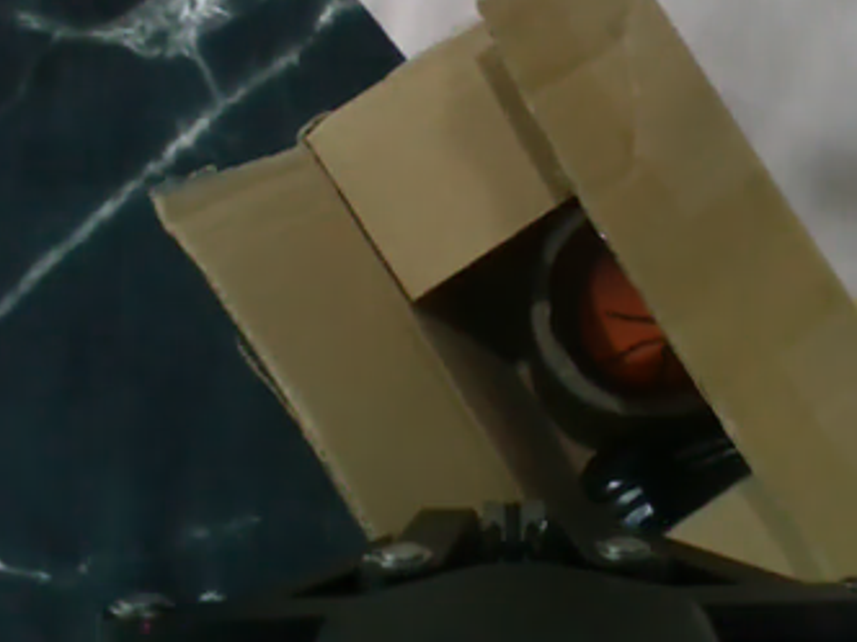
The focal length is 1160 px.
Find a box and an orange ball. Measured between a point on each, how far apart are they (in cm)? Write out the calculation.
Box: at (352, 238), depth ≈ 32.6 cm
Orange ball: at (633, 357), depth ≈ 41.1 cm
Difference across the image ≈ 9.7 cm
Depth difference = 41.1 − 32.6 = 8.5 cm
Total distance = √(difference across the image² + depth difference²) = √(9.7² + 8.5²) = 12.9 cm
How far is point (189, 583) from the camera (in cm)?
47.7
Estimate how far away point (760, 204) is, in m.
0.321
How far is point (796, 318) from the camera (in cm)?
31.4
